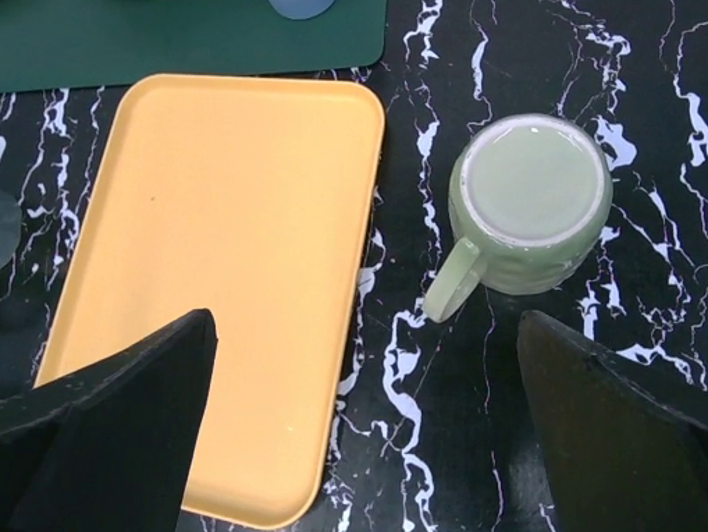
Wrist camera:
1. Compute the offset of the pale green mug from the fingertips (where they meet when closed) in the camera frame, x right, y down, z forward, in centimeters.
[8.2, -5.2, 12.5]
